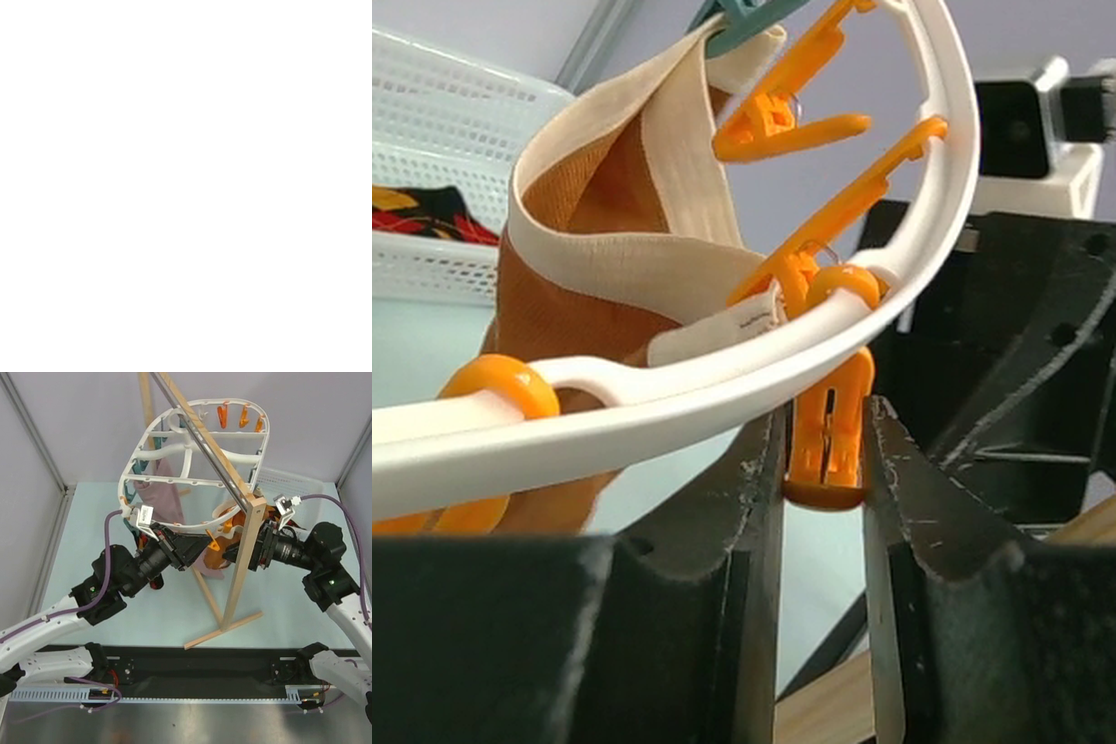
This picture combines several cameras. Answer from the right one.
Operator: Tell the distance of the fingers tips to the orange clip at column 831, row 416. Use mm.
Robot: 11
